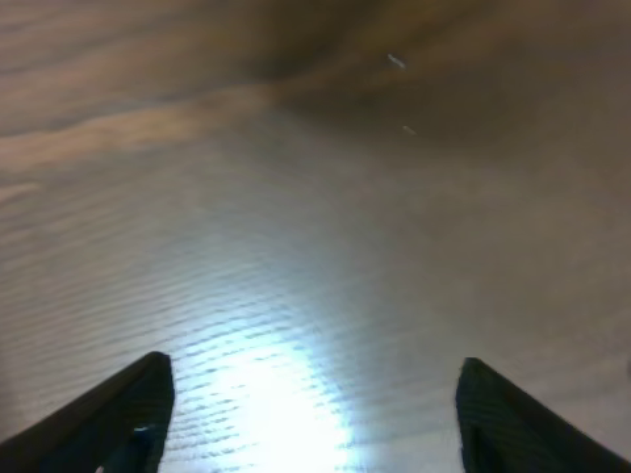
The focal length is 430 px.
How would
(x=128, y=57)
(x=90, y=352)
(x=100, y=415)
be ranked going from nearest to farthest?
(x=100, y=415) → (x=128, y=57) → (x=90, y=352)

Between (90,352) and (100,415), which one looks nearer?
(100,415)

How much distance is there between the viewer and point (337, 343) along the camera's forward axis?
19.8 centimetres

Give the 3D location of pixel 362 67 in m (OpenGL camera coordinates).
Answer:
(0.019, 0.070, -0.175)

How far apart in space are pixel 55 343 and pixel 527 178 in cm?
22.6

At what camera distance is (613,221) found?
0.618 ft

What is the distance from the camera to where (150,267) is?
190 mm

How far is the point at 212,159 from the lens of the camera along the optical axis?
18.1 centimetres

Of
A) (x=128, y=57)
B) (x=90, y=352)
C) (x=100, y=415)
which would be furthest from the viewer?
(x=90, y=352)

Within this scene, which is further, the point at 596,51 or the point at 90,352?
the point at 90,352

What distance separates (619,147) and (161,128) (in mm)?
195

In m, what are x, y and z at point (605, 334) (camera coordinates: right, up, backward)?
(0.134, -0.045, -0.198)

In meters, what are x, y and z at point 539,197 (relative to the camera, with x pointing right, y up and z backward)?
(0.097, 0.017, -0.186)

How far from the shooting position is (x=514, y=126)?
0.180 meters

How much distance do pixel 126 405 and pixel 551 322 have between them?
185mm

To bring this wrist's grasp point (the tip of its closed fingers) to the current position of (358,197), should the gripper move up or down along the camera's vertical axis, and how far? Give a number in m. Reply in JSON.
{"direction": "up", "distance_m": 0.051}

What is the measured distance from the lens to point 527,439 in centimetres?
7.3

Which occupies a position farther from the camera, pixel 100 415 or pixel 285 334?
pixel 285 334

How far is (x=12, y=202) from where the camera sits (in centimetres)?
18.4

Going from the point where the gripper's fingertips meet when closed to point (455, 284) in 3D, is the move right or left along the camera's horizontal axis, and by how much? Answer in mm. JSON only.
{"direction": "right", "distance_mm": 65}

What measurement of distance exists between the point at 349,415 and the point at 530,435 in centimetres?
14.4

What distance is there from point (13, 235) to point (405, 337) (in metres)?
0.182

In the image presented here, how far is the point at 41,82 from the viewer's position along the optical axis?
0.175 metres

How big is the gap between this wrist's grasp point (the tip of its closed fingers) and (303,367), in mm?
108

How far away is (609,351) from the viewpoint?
20.0 centimetres

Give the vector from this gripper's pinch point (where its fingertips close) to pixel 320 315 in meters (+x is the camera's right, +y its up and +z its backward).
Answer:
(0.004, -0.002, -0.100)

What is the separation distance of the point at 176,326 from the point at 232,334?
26mm
